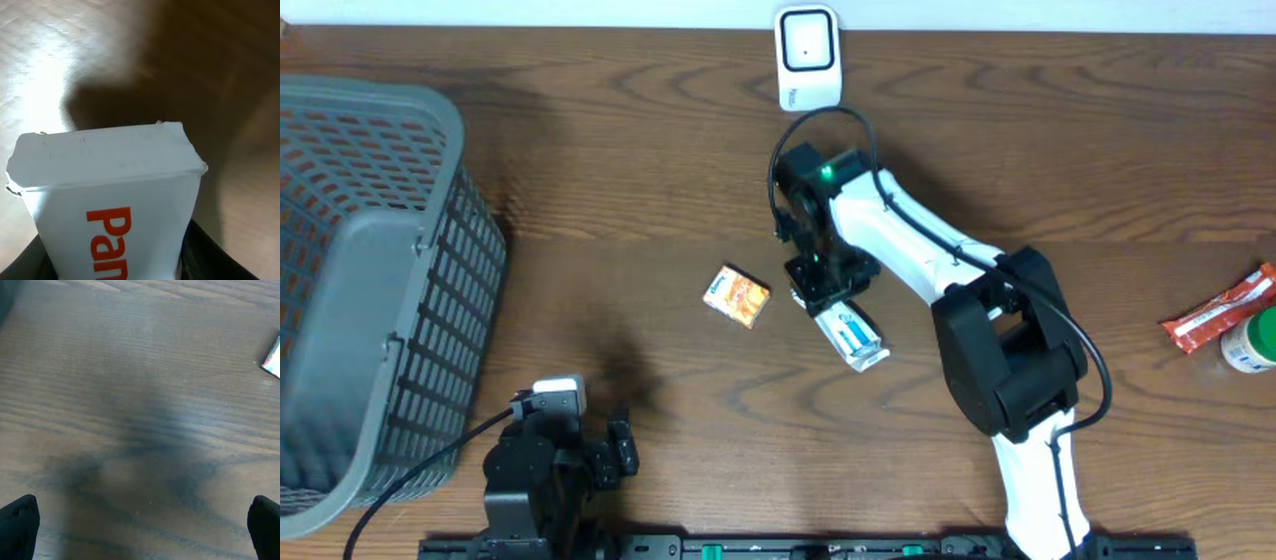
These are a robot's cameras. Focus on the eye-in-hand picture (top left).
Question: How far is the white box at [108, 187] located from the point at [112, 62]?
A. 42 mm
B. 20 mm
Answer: A.

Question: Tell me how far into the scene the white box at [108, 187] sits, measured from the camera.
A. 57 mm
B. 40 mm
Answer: A.

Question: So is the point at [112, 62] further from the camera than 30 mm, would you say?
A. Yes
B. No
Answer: A.

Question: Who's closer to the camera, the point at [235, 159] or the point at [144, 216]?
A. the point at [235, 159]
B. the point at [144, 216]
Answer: B.

